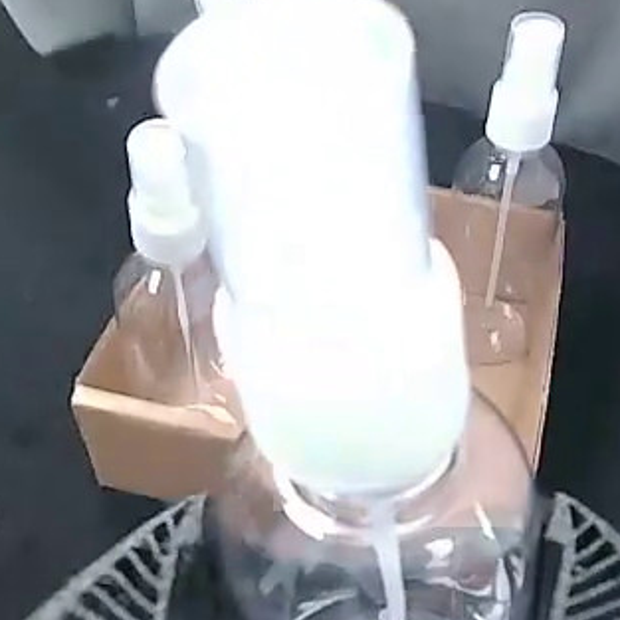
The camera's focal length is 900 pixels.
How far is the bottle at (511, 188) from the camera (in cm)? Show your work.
Physical span ~ 4.0 cm
Edges: (454, 188), (563, 188)
Span in pixels = 563 - 454 = 109 px
Depth = focal length * physical span / span in pixels = 900 * 4.0 / 109 = 33.0 cm
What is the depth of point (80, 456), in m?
0.332
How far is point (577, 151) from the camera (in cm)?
44.0
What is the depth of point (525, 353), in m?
0.339
